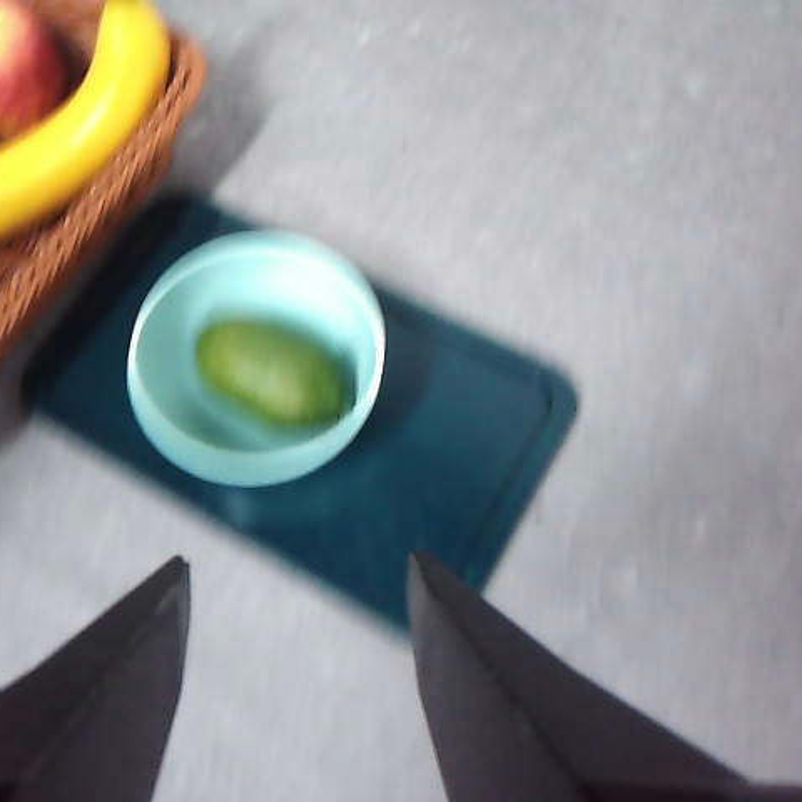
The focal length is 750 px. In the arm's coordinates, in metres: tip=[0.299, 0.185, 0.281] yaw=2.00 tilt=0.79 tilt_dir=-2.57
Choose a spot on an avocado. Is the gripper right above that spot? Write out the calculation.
Avocado: at (269, 373)
Spot straight below the gripper: (370, 674)
Error right in the picture ≈ -0.039 m
Error up in the picture ≈ 0.128 m
Picture right, in the arm's axes = (cos(yaw), sin(yaw)) = (cos(2.00), sin(2.00)) = (-0.416, 0.909)
Picture up, in the arm's axes = (-sin(yaw), cos(yaw)) = (-0.909, -0.416)
Move = error right × picture right + error up × picture up = -0.039 × (-0.416, 0.909) + 0.128 × (-0.909, -0.416) = (-0.100, -0.089) m
New position = tip + move = (0.299, 0.185) + (-0.100, -0.089) = (0.199, 0.096) m
Distance to move = √((-0.100)² + (-0.089)²) = 0.134 m
Lined up (within 0.02 m)? 0.134 ≥ 0.02, so no
